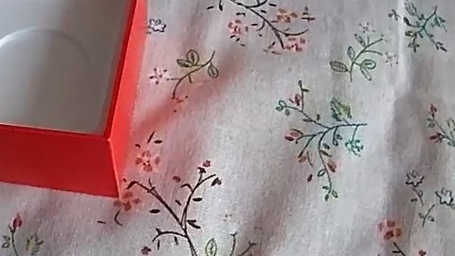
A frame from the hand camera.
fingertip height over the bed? The drop is 6.1 cm.
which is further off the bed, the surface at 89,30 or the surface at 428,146 The surface at 89,30 is higher.
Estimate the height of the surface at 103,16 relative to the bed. It's 4.1 cm up.
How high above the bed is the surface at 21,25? It's 3.6 cm up.
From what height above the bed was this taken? The camera is at 19.3 cm.
